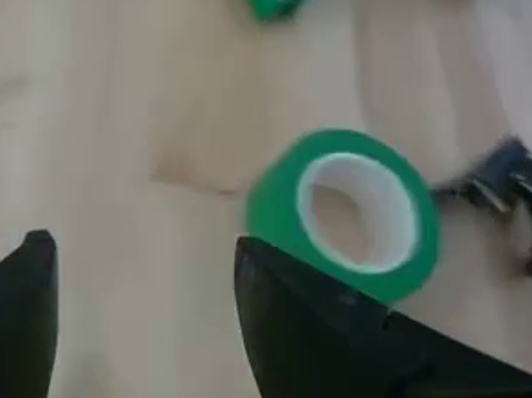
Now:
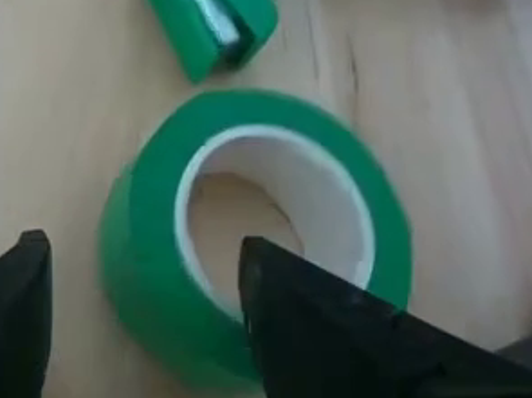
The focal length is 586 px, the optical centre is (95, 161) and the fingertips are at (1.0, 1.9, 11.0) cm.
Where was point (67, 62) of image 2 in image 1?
[188, 13]
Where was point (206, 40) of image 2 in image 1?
[272, 1]
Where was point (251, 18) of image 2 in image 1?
out of view
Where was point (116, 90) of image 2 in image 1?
[217, 33]
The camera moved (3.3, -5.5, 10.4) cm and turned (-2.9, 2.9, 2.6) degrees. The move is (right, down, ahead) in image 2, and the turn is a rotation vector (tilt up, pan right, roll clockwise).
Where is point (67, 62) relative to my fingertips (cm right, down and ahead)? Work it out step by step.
Match in image 1: (188, 13)
Lens distortion: small
With the camera's turn undone = (188, 13) rotated by (2.9, -2.9, -2.6) degrees = (151, -21)
Parallax in x = 151 - 67 = 84 px
Pixels from centre = 151 - 95 = 56 px
Depth = (focal length * move right - pixels from centre * move ahead) / parallax = (586 * 3.3 - 56 * 10.4) / 84 = (1933.8 - 582.4) / 84 = 1351.4 / 84 = 16.1 cm
Right of the camera = (x - centre x) * depth / focal length = (67 - 95) * 16.1 / 586 = -0.8 cm
Down from the camera = (y - centre y) * depth / focal length = (62 - 161) * 16.1 / 586 = -2.7 cm
From the fingertips = (right, down, depth) - fingertips = (-0.8, -2.7, 16.1) - (1.0, 1.9, 11.0) = (-1.8, -4.6, 5.1) cm
Would the fingertips close on that exact spot? no
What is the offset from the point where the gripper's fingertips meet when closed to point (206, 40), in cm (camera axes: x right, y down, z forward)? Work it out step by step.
Match in image 1: (272, 1)
Lens distortion: small
With the camera's turn undone = (272, 1) rotated by (2.9, -2.9, -2.6) degrees = (234, -36)
Parallax in y = -36 - 40 = -76 px
Pixels from centre = -36 - 161 = -197 px
Depth = (focal length * move down - pixels from centre * move ahead) / parallax = (586 * (-5.5) - (-197) * 10.4) / (-76) = (-3223 - (-2048.8)) / (-76) = -1174.2 / (-76) = 15.5 cm
Right of the camera = (x - centre x) * depth / focal length = (206 - 95) * 15.5 / 586 = 2.9 cm
Down from the camera = (y - centre y) * depth / focal length = (40 - 161) * 15.5 / 586 = -3.2 cm
From the fingertips = (right, down, depth) - fingertips = (2.9, -3.2, 15.5) - (1.0, 1.9, 11.0) = (1.9, -5.1, 4.5) cm
Would the fingertips close on that exact spot? no
